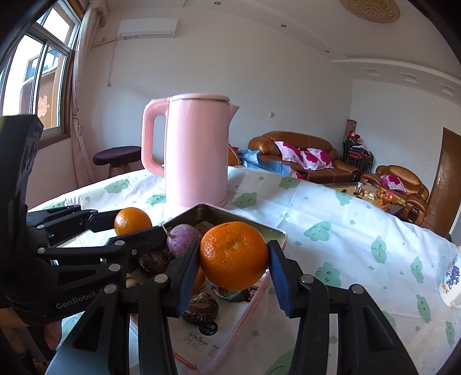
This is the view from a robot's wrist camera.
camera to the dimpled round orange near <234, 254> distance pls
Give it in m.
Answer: 0.10 metres
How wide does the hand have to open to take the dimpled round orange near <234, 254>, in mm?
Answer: 42 millimetres
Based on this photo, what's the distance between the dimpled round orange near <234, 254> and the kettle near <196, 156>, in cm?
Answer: 25 centimetres
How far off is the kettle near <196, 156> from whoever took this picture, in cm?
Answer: 31 centimetres
